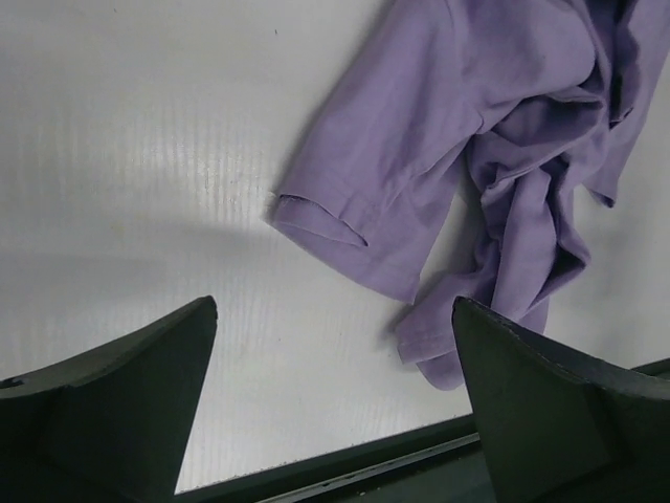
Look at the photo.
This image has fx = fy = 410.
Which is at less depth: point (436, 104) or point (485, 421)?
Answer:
point (485, 421)
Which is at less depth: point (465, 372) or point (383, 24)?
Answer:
point (465, 372)
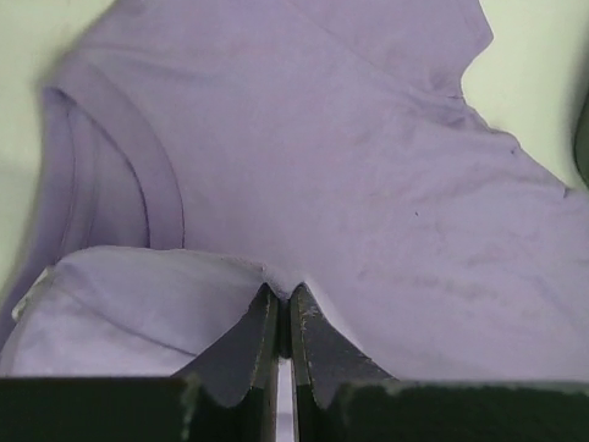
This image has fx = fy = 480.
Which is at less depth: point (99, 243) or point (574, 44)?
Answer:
point (99, 243)
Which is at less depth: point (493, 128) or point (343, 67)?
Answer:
point (343, 67)
